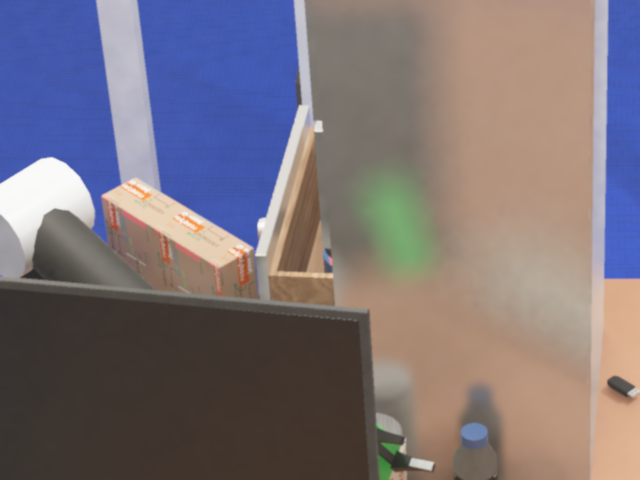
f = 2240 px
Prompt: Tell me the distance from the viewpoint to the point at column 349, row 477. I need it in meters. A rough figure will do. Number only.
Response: 2.2

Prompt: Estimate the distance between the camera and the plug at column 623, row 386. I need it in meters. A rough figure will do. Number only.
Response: 2.8

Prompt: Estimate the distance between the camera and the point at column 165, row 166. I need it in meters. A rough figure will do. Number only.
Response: 4.9

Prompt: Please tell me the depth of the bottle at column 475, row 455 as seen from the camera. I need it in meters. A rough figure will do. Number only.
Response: 2.5

